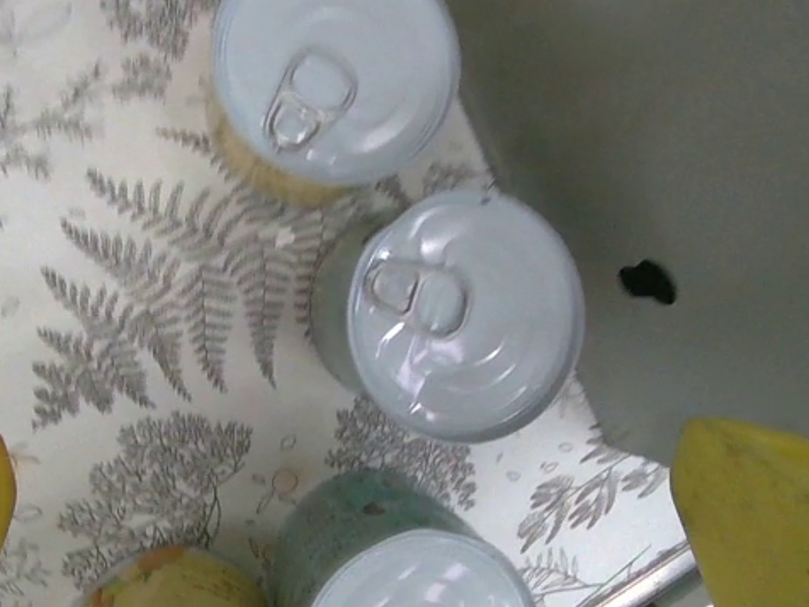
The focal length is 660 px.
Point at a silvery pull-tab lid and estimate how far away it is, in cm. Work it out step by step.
Position in the image: (464, 315)
Edge pixels: (464, 192), (464, 441)
Size in the image = 441 - 192 = 249 px
Actual size: about 7.2 cm
Distance from the camera = focal length * actual size / size in the image = 660 * 7.2 / 249 = 19.1 cm
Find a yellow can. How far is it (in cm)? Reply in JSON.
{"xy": [174, 584], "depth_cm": 19.8}
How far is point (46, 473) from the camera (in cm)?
22.5
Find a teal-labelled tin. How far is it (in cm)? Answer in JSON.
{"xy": [369, 550], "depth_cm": 18.3}
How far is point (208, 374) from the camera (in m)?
0.239
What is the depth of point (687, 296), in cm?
18.6
